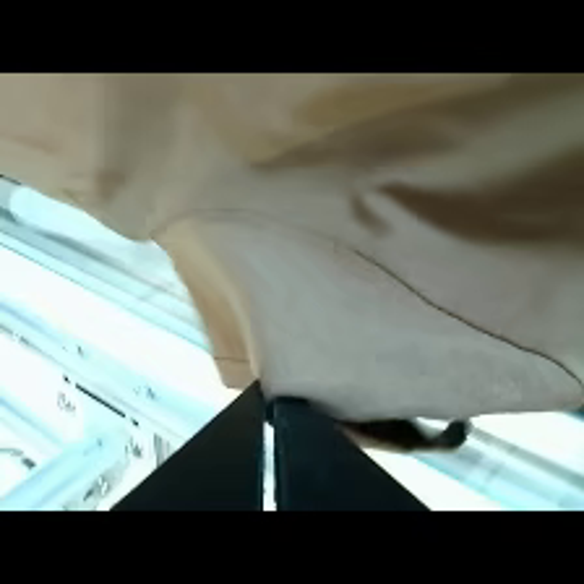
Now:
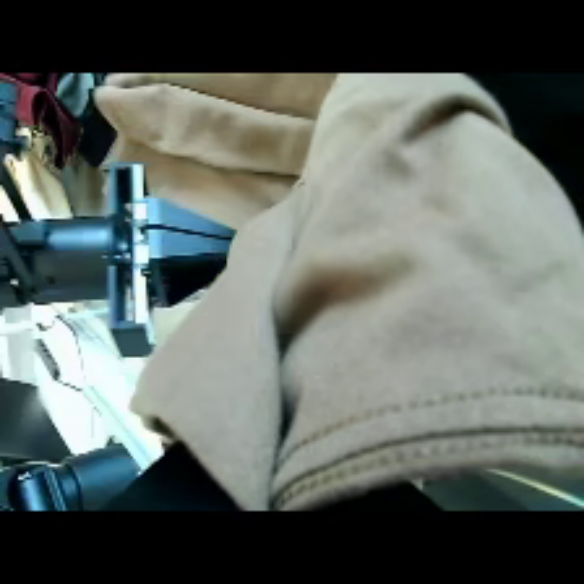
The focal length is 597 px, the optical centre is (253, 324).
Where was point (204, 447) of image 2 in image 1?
moved
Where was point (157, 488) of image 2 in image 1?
on the gripper
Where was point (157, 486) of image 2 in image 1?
on the gripper
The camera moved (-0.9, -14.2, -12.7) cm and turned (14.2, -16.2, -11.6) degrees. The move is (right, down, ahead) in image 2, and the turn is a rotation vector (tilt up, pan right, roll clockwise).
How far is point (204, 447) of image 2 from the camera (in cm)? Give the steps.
Match in image 1: it moved, so can't triangulate
Estimated depth ≈ 10.9 cm
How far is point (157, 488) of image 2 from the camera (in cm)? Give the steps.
Match in image 1: it moves with the camera, so can't triangulate
Estimated depth ≈ 10.5 cm
